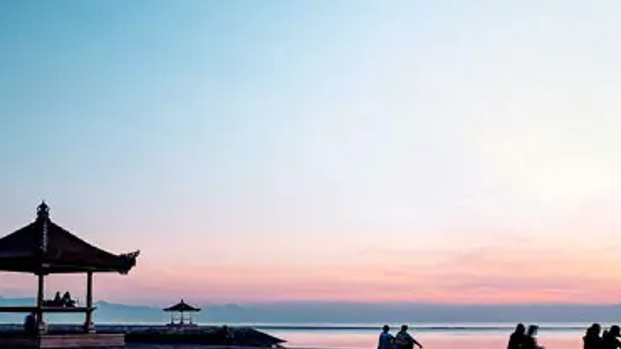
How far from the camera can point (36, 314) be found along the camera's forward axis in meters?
22.0

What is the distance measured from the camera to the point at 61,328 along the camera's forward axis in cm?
2370

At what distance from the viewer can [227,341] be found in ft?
103

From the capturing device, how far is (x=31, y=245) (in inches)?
846

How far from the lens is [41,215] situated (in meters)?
22.1

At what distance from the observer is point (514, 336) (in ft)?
69.7

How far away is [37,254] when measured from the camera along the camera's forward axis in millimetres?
20910
